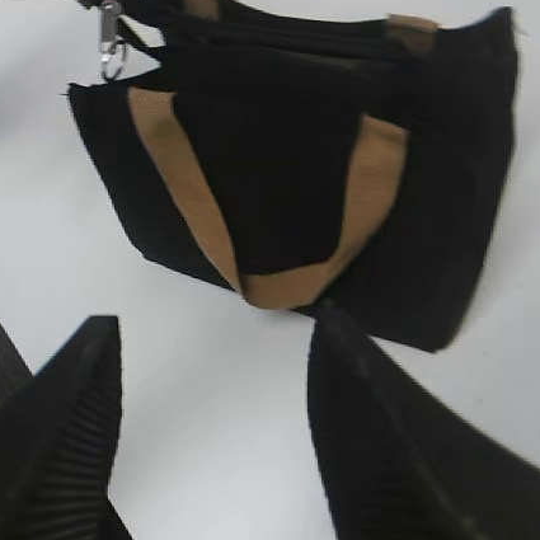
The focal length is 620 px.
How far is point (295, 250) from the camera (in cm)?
38.6
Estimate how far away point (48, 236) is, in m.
0.546
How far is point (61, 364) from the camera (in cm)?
9.5
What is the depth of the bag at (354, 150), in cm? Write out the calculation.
Physical size ≈ 23.2 cm
Edge pixels: (93, 86), (500, 187)
Size in pixels = √((500 − 93)² + (187 − 86)²) = 419 px
Depth = focal length × physical size ÷ size in pixels = 620 × 23.2 ÷ 419 = 34.3 cm
